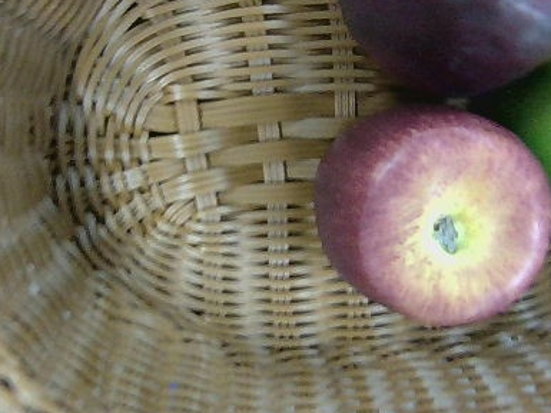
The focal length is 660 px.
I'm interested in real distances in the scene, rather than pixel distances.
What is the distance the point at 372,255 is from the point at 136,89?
111 millimetres

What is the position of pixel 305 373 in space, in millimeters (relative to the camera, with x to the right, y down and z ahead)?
(12, 67, 269)

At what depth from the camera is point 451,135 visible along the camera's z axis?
0.202m

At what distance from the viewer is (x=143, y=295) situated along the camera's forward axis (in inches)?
10.40

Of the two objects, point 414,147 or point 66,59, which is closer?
point 414,147

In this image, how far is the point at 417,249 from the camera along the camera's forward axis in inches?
8.04

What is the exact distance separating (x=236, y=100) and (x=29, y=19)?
0.268ft

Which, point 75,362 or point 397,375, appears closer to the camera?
point 75,362

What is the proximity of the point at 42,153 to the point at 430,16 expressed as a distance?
0.480 ft

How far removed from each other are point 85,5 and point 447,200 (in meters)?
0.142

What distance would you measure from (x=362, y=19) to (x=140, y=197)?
10.6 centimetres

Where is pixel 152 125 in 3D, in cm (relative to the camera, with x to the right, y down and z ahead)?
(-4.7, -3.1, 25.2)

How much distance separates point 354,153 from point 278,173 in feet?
0.190

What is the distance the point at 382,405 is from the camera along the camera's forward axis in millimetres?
258

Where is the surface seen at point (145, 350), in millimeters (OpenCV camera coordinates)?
(-50, 56, 253)

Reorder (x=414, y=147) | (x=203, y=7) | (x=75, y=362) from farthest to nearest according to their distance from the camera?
(x=203, y=7)
(x=75, y=362)
(x=414, y=147)

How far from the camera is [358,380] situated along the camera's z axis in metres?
0.268

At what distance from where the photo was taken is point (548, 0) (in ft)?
0.609

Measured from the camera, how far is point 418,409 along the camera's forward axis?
25.7 centimetres

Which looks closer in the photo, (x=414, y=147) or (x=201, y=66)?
(x=414, y=147)

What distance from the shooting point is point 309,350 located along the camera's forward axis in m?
0.277

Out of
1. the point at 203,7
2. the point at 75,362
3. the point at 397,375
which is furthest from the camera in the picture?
the point at 397,375

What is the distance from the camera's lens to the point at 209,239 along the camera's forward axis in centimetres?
26.2
